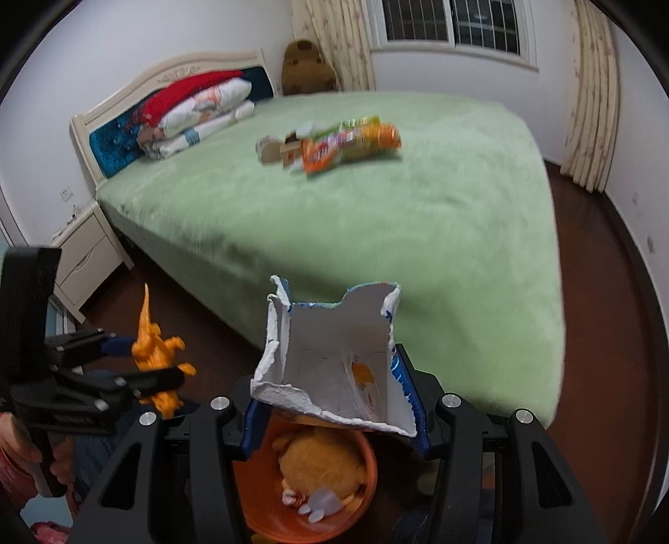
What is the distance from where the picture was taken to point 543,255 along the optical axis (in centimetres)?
21.0

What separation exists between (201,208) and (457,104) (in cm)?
111.9

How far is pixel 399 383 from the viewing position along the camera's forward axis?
8.7 centimetres

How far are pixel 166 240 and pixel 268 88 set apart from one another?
7.262ft

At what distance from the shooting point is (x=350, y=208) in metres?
0.247

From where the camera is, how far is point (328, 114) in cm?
75.9

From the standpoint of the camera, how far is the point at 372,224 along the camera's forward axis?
0.737ft

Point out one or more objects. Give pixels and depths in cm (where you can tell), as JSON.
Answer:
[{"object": "dinosaur", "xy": [157, 356], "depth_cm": 17.2}, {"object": "brown plush", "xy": [307, 66]}, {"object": "torn blue-and-white carton", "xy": [335, 360]}, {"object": "green bed", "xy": [439, 234], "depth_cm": 21.0}, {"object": "white nightstand", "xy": [90, 255]}]

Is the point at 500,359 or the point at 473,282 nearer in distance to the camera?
the point at 500,359

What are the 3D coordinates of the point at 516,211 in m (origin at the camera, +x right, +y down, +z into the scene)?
(0.215, -0.096, 0.243)

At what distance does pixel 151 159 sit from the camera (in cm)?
108.9

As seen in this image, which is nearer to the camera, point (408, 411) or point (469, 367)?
point (408, 411)

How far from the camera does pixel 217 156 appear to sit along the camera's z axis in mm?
575

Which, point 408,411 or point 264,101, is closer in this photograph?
point 408,411

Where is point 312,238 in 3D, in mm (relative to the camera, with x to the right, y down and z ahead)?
(-21, -48, 230)

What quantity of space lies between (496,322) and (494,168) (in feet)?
0.897

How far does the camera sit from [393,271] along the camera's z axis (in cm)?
19.6

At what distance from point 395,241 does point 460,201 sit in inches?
4.11
